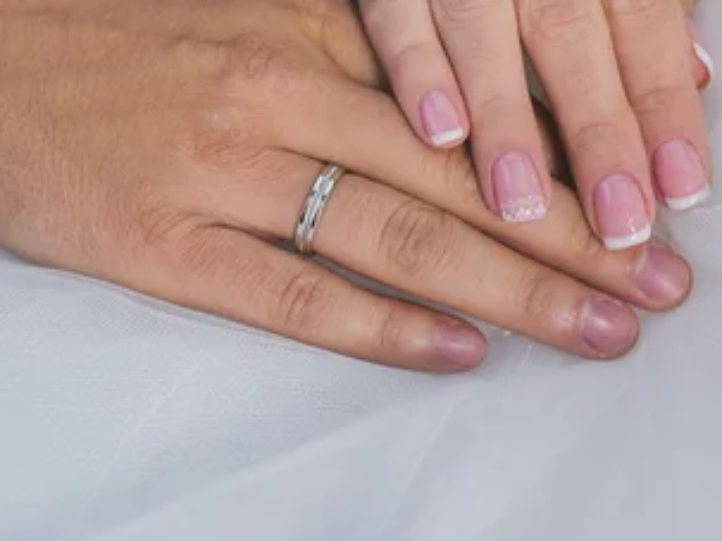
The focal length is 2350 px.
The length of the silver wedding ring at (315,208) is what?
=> 2.1 cm
